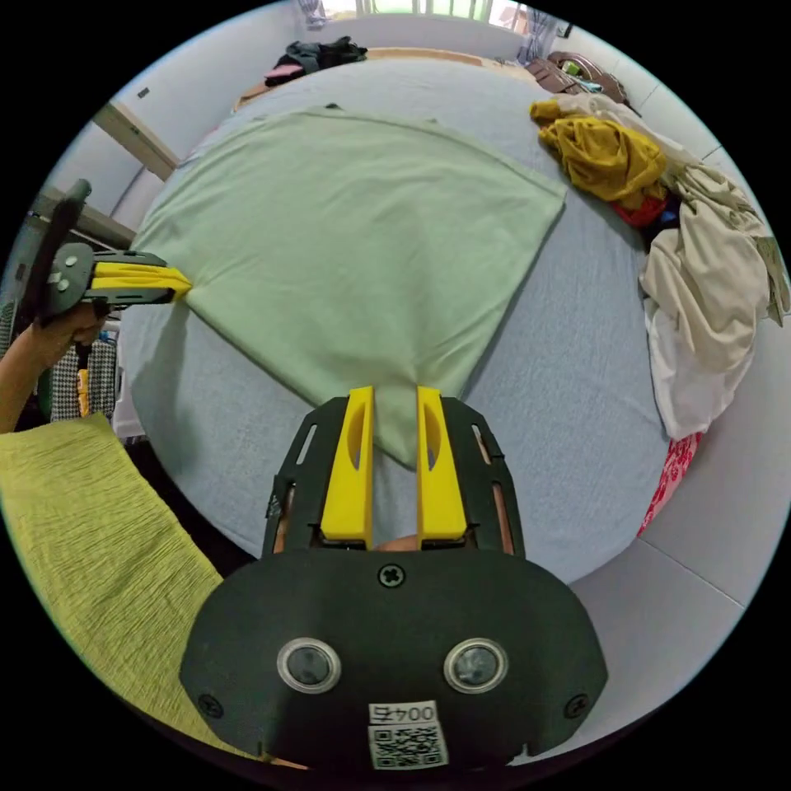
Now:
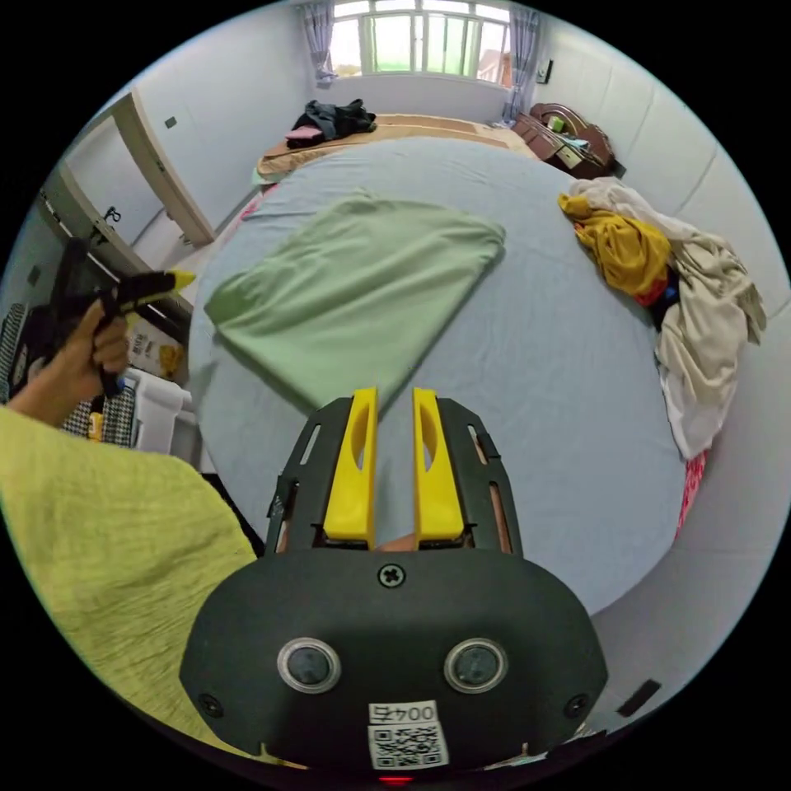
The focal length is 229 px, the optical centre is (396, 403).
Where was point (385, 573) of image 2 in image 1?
on the gripper
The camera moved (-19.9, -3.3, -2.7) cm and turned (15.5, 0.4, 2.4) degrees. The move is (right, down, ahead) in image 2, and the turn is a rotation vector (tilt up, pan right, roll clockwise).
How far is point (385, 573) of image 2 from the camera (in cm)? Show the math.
Same point in image 1: it moves with the camera, so can't triangulate
Estimated depth ≈ 4.8 cm
